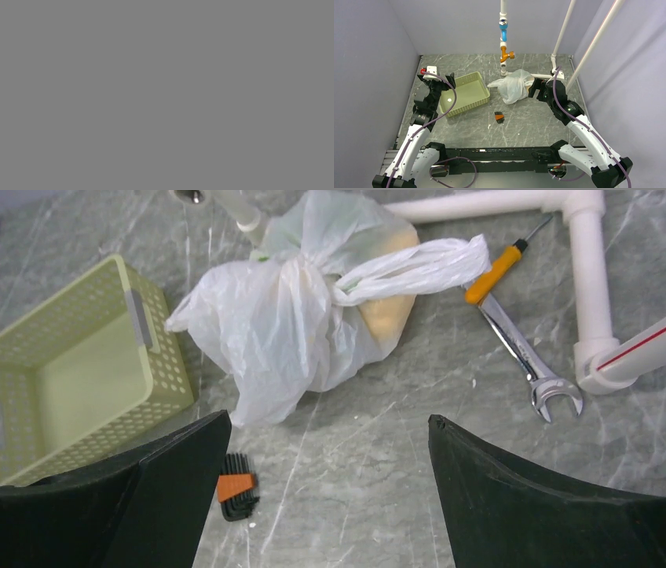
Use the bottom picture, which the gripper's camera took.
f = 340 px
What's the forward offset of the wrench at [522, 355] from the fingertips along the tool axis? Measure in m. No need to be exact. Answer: 0.15 metres.
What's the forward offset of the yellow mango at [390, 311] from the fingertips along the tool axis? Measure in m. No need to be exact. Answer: 0.18 metres.
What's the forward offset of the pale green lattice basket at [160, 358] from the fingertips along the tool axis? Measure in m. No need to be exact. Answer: 0.20 metres.
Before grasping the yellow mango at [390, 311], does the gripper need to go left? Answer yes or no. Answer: No.
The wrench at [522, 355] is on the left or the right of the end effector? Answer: Right.
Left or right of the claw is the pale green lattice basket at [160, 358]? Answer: Left.
